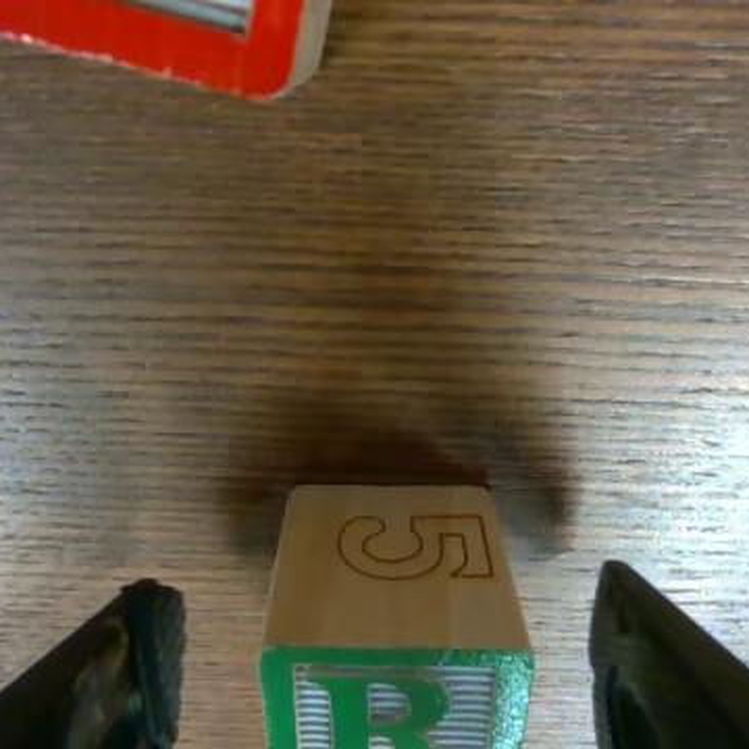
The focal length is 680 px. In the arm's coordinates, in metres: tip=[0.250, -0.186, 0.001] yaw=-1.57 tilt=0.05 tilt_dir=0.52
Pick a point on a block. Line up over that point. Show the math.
Block: pixel (396, 656)
Where the gripper would land: (356, 614)
Offset right in the picture ≈ 0.004 m
Offset up in the picture ≈ 0.011 m (measured parallel to the ground, though from here the point appears below the landing spot)
Picture right, in the arm's axes = (cos(yaw), sin(yaw)) = (cos(-1.57), sin(-1.57)) = (0.001, -1.000)
Picture up, in the arm's axes = (-sin(yaw), cos(yaw)) = (1.000, 0.001)
Move = offset right × picture right + offset up × picture up = 0.004 × (0.001, -1.000) + 0.011 × (1.000, 0.001) = (0.011, -0.004) m
Goal = tip + move = (0.250, -0.186) + (0.011, -0.004) = (0.261, -0.190) m
Length of the move = √(0.011² + (-0.004)²) = 0.012 m
Already lined up (within 0.02 m)? 0.012 < 0.02, so yes
